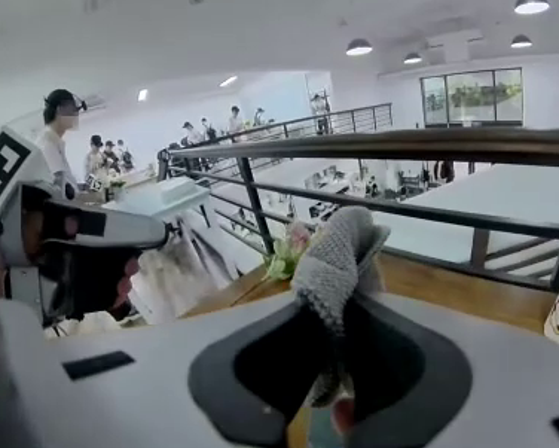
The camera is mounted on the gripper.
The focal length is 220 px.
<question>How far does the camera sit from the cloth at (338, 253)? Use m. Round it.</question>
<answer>0.10m.</answer>
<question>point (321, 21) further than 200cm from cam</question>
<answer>Yes.</answer>
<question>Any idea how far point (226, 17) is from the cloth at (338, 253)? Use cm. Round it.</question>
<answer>418cm.</answer>
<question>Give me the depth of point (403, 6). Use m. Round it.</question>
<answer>2.59m.</answer>
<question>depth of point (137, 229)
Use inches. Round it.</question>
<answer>7in.</answer>
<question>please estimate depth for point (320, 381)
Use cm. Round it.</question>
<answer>11cm.</answer>
